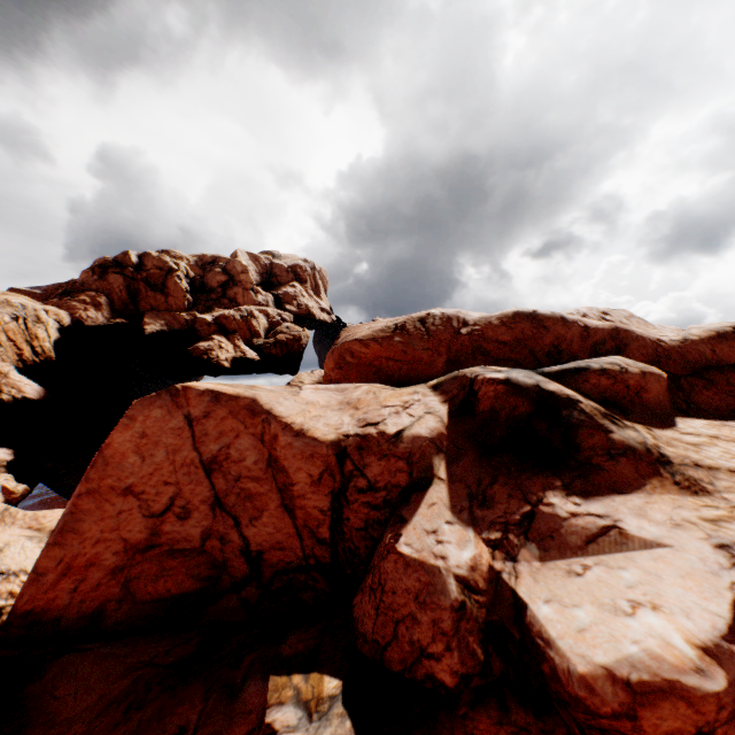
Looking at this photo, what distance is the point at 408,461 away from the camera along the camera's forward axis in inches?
650

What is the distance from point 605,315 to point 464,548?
28.4 metres

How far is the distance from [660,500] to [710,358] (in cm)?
1426

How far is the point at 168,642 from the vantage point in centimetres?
1558

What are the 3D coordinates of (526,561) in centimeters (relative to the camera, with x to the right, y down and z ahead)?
(570, 694, 1318)

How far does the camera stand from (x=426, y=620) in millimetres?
11766

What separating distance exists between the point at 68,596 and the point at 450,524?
57.8ft

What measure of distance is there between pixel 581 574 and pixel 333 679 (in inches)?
341

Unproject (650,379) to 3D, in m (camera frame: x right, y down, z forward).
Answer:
(15.29, 0.65, 19.84)

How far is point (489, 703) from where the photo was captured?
10547mm

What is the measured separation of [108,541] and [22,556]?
6.16 metres

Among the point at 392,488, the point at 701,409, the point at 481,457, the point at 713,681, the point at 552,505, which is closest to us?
the point at 713,681

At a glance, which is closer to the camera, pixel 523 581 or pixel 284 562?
pixel 523 581

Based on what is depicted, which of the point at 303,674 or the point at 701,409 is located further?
the point at 701,409

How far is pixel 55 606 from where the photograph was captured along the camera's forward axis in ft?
54.5

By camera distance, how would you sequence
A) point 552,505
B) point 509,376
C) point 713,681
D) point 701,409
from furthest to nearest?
point 701,409
point 509,376
point 552,505
point 713,681

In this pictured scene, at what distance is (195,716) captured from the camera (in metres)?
12.3

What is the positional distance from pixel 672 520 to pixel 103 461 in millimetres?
24368

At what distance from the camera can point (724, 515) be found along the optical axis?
12.7m

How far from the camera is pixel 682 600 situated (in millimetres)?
9953

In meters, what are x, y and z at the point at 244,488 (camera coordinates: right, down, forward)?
(-6.15, 6.03, 18.30)

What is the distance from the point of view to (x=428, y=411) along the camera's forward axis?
63.7ft

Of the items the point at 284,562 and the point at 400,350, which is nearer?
the point at 284,562
